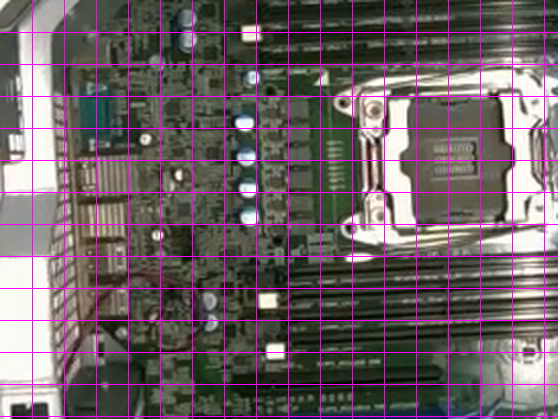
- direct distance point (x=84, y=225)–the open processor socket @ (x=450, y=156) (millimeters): 162
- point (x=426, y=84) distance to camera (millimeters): 361
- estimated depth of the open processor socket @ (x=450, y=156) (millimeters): 363
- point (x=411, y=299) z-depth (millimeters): 367
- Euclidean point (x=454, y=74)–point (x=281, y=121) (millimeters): 79
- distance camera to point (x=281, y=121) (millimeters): 359
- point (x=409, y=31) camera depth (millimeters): 360
